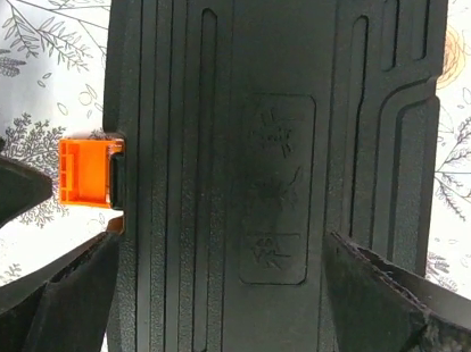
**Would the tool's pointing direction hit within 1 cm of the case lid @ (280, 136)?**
No.

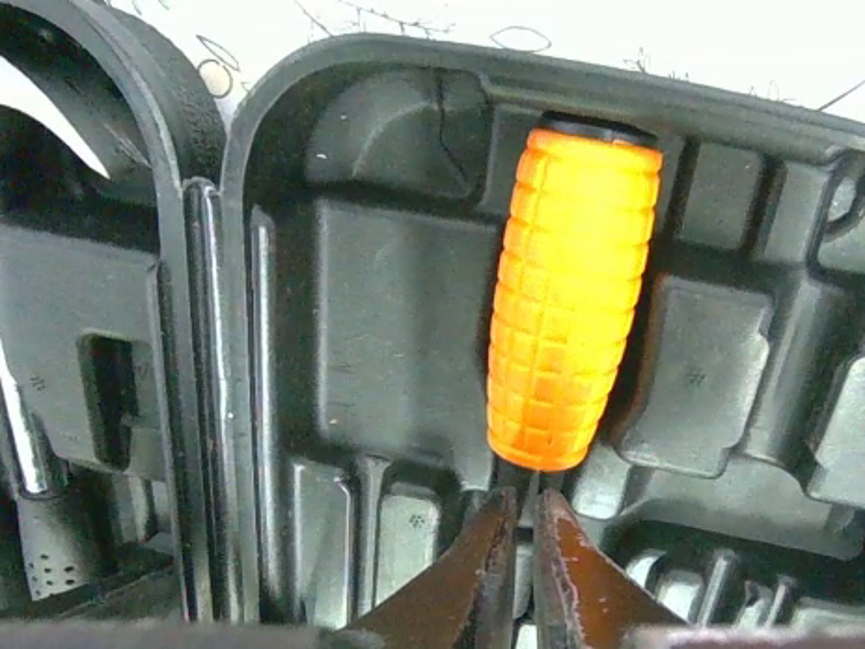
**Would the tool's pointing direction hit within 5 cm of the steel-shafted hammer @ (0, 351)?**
No.

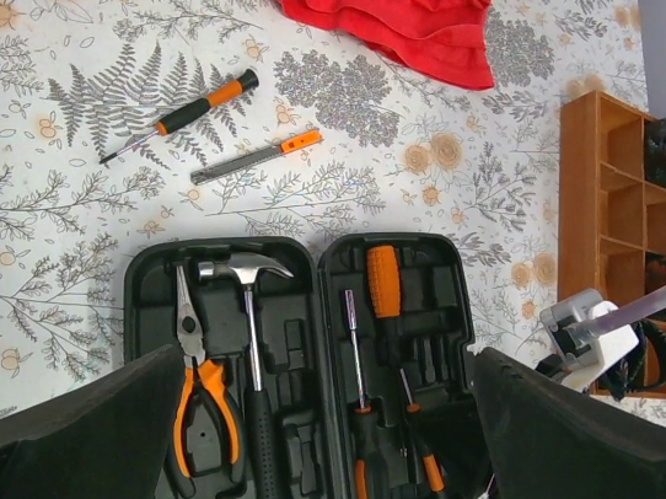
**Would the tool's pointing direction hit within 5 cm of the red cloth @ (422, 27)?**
No.

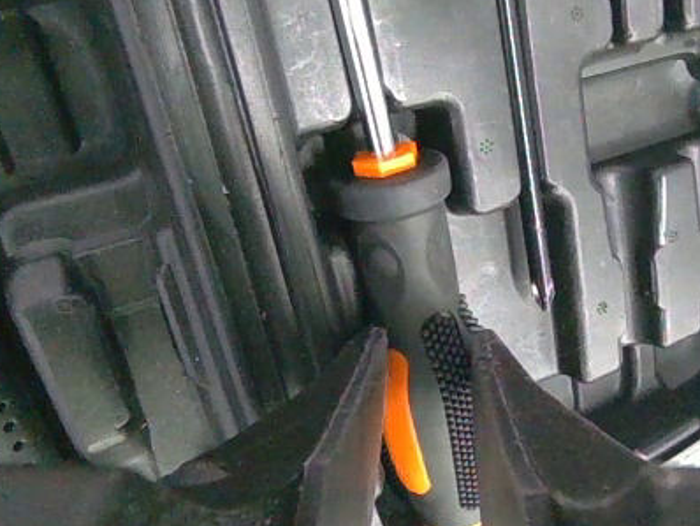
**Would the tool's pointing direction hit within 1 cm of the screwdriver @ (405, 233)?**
No.

